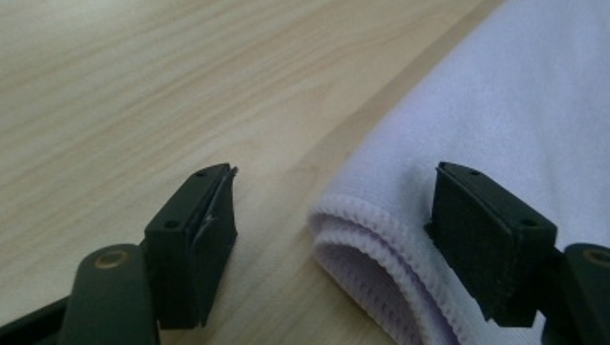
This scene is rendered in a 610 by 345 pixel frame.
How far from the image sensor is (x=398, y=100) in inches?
5.82

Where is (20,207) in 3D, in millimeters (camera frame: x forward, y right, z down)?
(97, -81, 10)

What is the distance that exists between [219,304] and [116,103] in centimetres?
7.4

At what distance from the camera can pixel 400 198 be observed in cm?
9.0

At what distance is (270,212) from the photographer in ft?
0.376

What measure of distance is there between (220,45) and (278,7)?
0.035m

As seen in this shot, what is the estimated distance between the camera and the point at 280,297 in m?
0.105

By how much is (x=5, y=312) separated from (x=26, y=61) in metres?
0.079

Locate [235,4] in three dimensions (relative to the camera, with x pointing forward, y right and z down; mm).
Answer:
(147, -30, -72)

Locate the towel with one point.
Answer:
(538, 93)

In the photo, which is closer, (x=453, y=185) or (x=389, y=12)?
(x=453, y=185)

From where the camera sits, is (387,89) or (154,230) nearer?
(154,230)

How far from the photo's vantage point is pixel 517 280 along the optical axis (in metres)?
0.066

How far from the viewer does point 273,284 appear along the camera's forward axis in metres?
0.106

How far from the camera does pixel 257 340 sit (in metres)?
0.099

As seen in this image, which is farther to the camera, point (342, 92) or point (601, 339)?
point (342, 92)

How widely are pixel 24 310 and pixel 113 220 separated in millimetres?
29

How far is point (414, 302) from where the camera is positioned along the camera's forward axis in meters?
0.085
